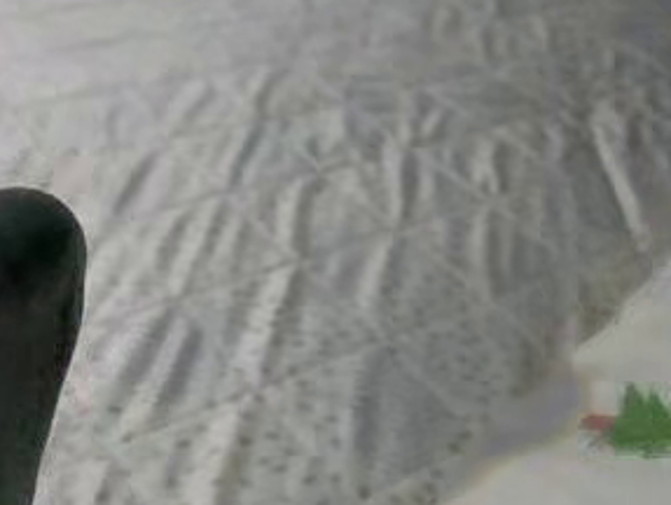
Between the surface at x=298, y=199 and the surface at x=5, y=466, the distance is 691 millimeters.
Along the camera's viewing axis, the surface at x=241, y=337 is 636 millimeters out.
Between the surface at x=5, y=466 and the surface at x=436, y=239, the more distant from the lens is the surface at x=436, y=239.
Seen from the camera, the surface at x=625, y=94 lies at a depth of 988 millimeters.
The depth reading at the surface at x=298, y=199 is 771 millimeters.
